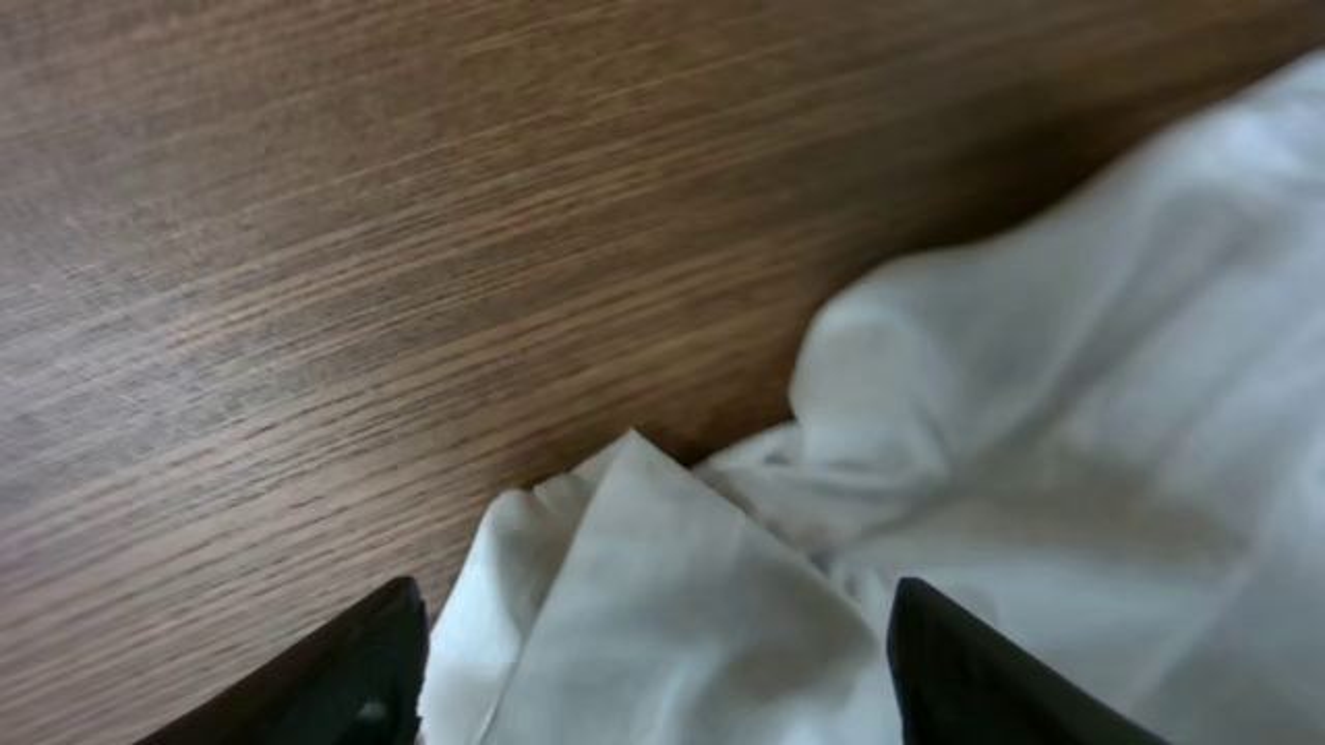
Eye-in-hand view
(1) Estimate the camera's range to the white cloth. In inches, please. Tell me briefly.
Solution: About 5.5 in from the camera.
